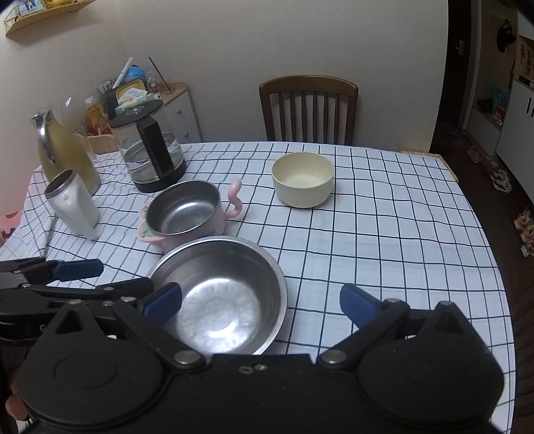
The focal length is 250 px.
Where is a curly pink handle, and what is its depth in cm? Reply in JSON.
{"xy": [234, 189], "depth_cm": 37.8}
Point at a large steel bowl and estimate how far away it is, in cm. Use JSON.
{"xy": [234, 289], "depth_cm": 33.8}
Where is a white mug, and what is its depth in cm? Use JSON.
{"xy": [67, 195], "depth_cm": 37.4}
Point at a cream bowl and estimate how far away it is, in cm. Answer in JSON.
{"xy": [303, 177], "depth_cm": 47.7}
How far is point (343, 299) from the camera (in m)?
0.124
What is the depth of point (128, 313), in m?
0.074
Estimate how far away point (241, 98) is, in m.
1.121
